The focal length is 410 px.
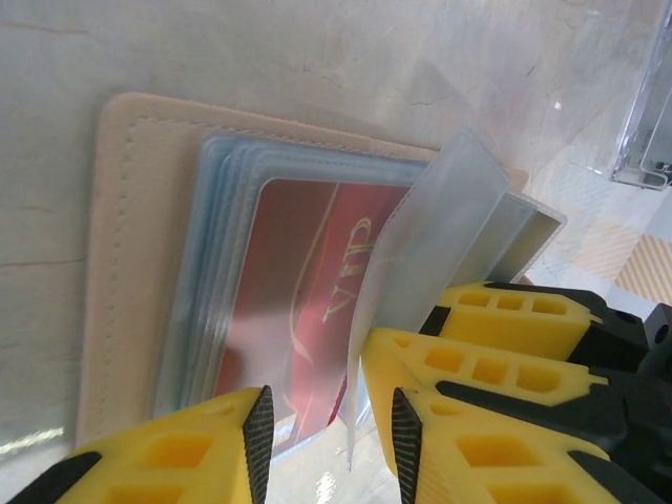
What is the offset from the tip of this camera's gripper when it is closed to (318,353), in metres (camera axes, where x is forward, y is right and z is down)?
(0.022, -0.004, -0.007)

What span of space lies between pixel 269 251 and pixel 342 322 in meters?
0.040

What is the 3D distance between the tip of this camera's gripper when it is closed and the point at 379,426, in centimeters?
3.8

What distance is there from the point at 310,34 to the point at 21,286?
6.7 centimetres

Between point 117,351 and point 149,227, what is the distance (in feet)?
0.089

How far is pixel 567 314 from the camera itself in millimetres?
128

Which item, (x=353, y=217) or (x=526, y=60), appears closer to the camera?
(x=353, y=217)

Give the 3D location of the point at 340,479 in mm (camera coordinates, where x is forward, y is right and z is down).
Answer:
(202, 5, 111)

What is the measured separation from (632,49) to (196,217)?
0.235 m

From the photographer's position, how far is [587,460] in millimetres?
60

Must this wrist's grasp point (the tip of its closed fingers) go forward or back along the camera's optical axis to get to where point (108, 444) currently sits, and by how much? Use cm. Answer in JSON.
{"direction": "back", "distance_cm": 2.9}

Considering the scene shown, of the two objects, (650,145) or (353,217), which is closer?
(353,217)

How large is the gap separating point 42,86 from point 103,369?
53 millimetres

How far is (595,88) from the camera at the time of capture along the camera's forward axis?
0.193 meters

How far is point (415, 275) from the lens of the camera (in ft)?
0.425

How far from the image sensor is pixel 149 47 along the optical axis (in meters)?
0.062

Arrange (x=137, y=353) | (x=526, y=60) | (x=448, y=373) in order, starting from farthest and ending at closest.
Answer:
(x=526, y=60) > (x=448, y=373) > (x=137, y=353)

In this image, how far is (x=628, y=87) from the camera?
0.738 ft

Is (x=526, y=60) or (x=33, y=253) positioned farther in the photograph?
(x=526, y=60)

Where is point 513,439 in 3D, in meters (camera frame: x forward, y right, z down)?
(0.067, 0.030, 0.030)

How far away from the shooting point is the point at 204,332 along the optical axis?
0.086m

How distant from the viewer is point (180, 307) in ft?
0.269

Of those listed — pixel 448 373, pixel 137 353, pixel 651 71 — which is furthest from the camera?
pixel 651 71

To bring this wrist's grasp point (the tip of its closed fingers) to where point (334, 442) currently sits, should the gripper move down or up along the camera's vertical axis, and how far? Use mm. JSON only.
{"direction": "down", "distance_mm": 46}

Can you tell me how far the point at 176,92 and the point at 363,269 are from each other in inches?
2.51

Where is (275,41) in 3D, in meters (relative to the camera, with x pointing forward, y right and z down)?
(0.075, -0.010, -0.039)

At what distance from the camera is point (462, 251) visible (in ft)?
0.440
